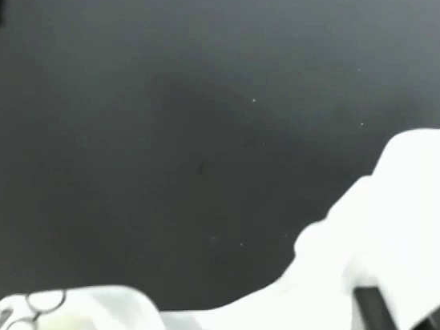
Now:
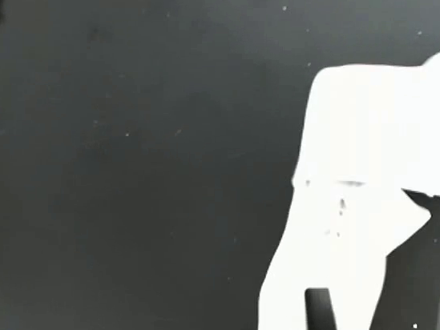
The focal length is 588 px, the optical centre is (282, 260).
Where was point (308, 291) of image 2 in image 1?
moved
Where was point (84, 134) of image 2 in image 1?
[204, 246]
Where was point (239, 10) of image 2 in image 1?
[325, 128]
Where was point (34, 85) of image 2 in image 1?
[157, 212]
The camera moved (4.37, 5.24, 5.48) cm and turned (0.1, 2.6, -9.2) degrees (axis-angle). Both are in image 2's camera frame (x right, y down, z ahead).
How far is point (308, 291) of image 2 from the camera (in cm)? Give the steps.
Same point in image 1: it moved, so can't triangulate
Estimated depth ≈ 16.3 cm
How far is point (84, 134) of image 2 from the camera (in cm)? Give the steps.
Same point in image 1: (204, 246)
Lens distortion: small
With the camera's turn undone = (204, 246) rotated by (-0.1, -2.6, 9.2) degrees = (180, 232)
Shift in y = 232 − 134 = 98 px
Pixels from centre = 232 − 260 = -28 px
Depth = (focal length × move down − pixels from centre × move ahead) / shift = (588 × 5.24 − (-28) × 5.48) / 98 = (3081.12 − (-153.44)) / 98 = 3234.56 / 98 = 33.0 cm
